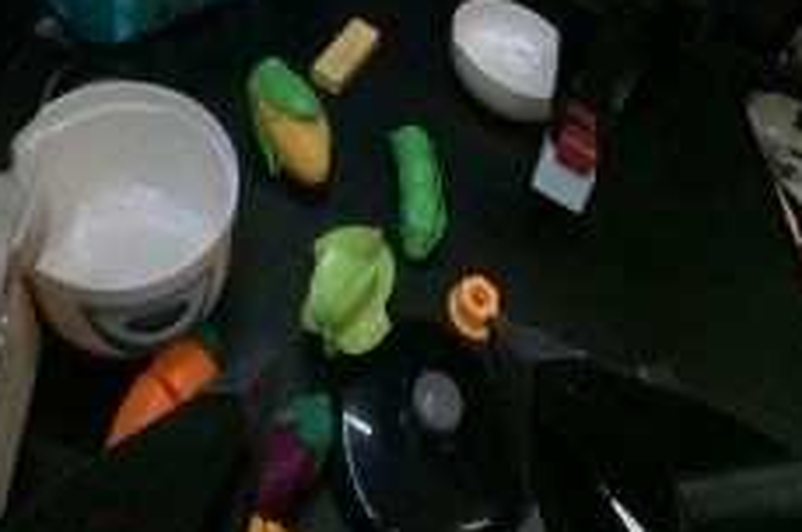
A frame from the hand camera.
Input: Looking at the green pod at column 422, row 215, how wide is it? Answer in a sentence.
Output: The real width of the green pod at column 422, row 215 is roughly 28 mm.
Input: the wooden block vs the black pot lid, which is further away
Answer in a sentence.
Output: Of the pair the wooden block and the black pot lid, the one farther out is the wooden block.
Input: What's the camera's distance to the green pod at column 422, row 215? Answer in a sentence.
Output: The z-distance from the camera to the green pod at column 422, row 215 is 357 mm.
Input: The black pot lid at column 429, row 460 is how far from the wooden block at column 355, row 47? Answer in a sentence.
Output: Between the wooden block at column 355, row 47 and the black pot lid at column 429, row 460, the distance is 279 mm.
